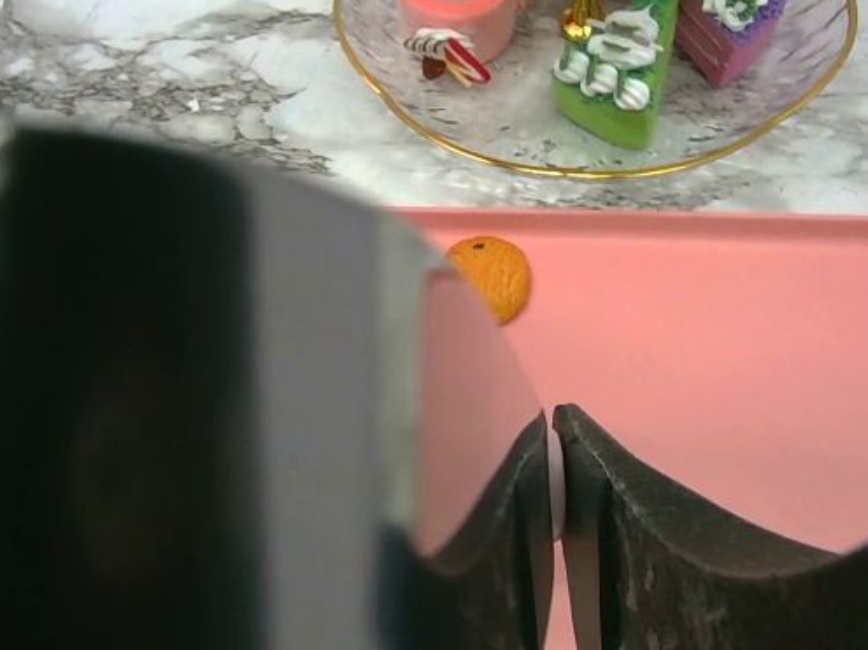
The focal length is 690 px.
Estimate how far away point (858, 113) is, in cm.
31.8
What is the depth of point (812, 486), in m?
0.251
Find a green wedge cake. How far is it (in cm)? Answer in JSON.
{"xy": [611, 74], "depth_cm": 28.5}
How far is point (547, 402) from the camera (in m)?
0.272
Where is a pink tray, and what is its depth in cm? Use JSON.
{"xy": [818, 370], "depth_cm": 26.8}
